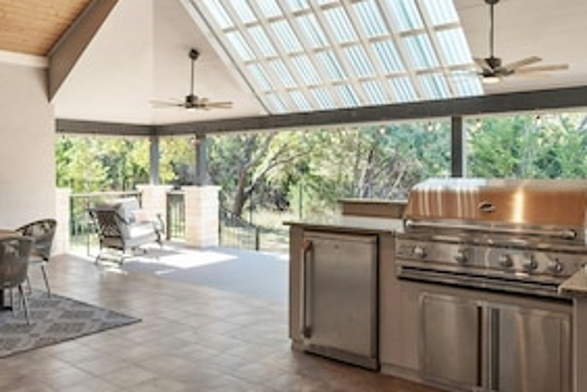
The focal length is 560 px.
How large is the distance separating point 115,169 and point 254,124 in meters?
9.67

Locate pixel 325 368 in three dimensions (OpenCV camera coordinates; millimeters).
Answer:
(195, 1164, 3913)

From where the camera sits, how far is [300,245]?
414cm

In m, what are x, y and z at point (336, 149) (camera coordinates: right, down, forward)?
(1.21, -1.47, 17.17)

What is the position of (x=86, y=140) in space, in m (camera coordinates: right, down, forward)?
(-7.06, -1.89, 18.12)

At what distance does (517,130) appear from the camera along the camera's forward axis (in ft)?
53.8

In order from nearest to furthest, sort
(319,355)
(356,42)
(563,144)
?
(319,355) → (356,42) → (563,144)

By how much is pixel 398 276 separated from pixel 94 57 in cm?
601

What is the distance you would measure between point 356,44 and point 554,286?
20.4ft

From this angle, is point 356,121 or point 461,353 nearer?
point 461,353

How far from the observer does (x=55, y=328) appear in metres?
4.60

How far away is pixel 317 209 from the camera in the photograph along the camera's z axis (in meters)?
17.1

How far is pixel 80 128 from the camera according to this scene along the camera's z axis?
10.2m

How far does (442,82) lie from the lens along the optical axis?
28.3ft

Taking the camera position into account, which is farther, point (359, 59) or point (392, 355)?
point (359, 59)

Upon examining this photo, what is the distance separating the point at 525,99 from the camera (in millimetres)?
8120

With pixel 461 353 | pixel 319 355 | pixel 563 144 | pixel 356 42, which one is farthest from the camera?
pixel 563 144

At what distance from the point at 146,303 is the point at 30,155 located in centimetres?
381

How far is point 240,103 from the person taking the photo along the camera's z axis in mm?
10610

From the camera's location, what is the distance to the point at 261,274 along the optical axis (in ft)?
24.8

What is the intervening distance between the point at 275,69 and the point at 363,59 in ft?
5.35

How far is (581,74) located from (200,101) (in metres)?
5.41

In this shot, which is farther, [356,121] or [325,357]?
[356,121]
